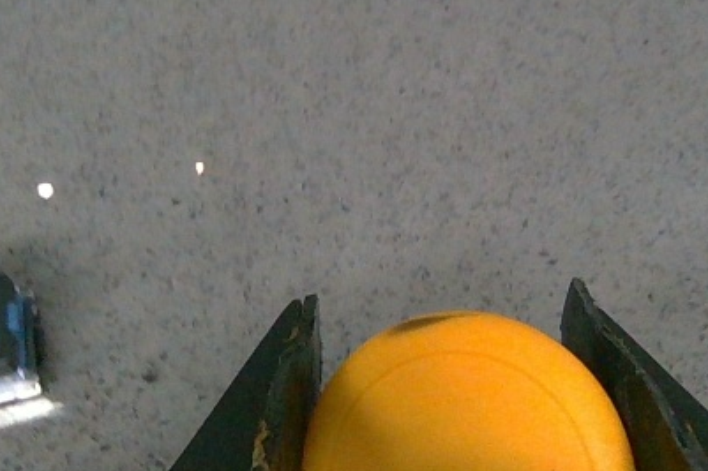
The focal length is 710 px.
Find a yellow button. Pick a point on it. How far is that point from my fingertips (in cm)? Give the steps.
Where the fingertips would meet: at (426, 314), depth ~ 10.2 cm
Yellow button: at (468, 456), depth ~ 7.5 cm
Forward = object depth - fingertip depth = 7.5 - 10.2 = -2.7 cm
Right of the fingertips ~ 0.2 cm
Down from the fingertips ~ 1.0 cm
Total distance = sqrt(forward**2 + right**2 + down**2) = sqrt((-2.7)**2 + 0.2**2 + 1.0**2) = 2.9 cm
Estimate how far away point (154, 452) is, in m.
0.210
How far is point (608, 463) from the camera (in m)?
0.074
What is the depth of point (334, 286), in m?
0.246
